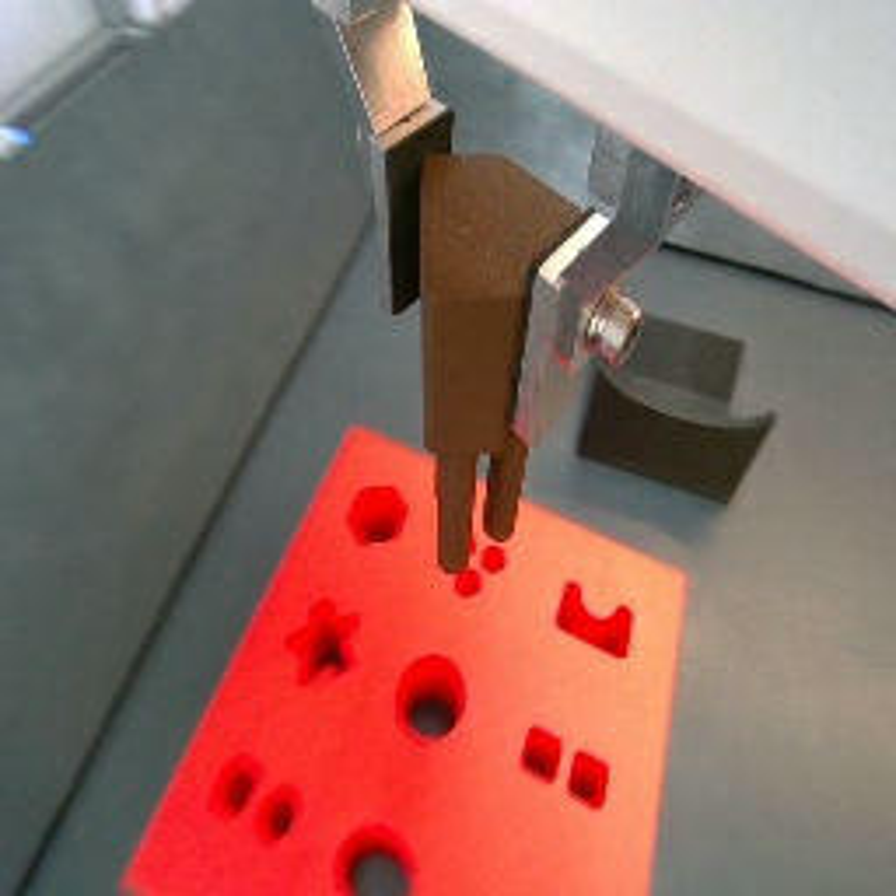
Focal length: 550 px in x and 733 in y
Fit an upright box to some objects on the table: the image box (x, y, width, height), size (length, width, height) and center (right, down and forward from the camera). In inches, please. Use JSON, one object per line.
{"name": "black curved plastic block", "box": [578, 318, 196, 186], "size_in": [4.5, 4.3, 2.5], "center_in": [6.8, -1.5, 17.0]}

